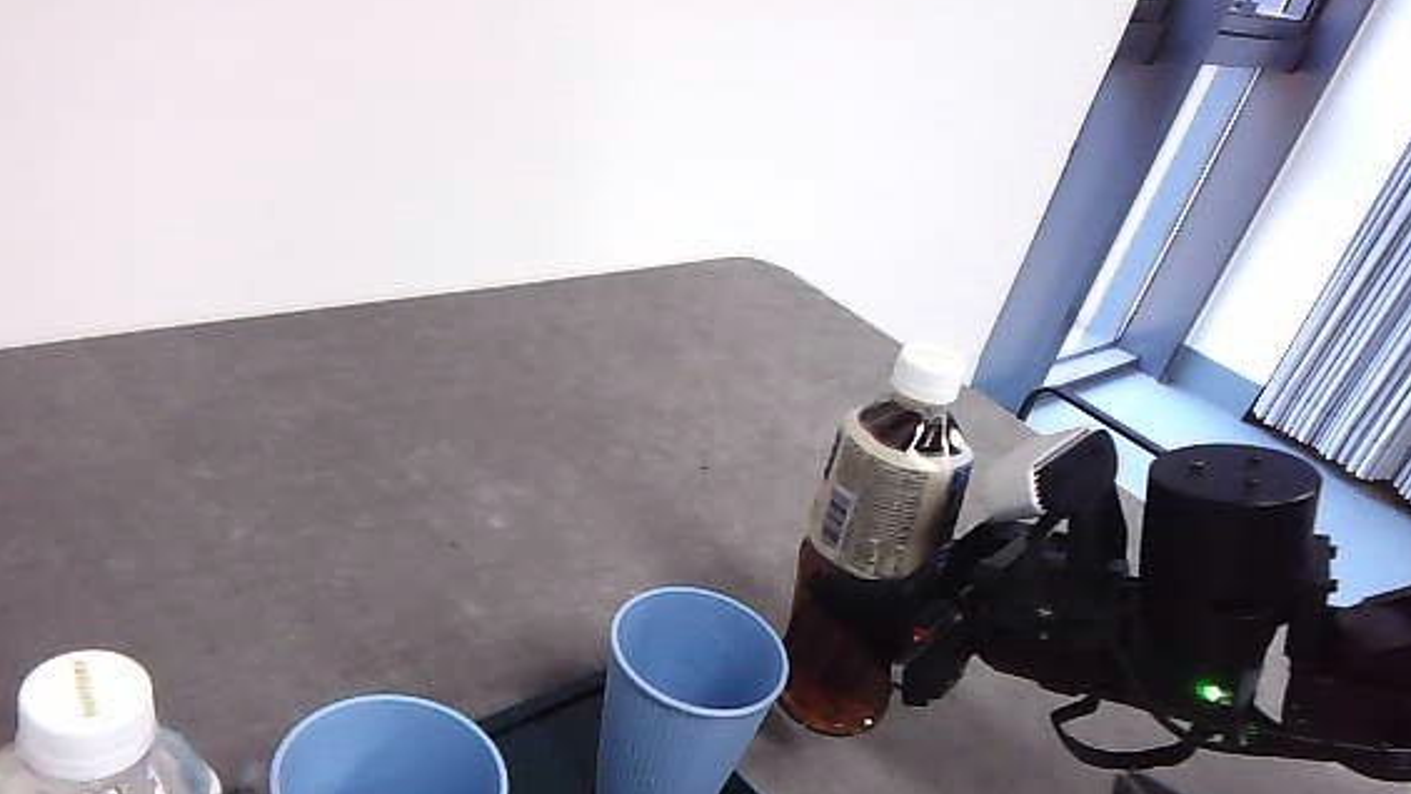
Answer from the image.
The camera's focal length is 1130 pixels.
Query: What's the depth to the bottle at 887,503? Report lengths in millimeters.
Result: 522 mm
Query: I need the width of the bottle at 887,503. Report lengths in millimeters.
Result: 66 mm
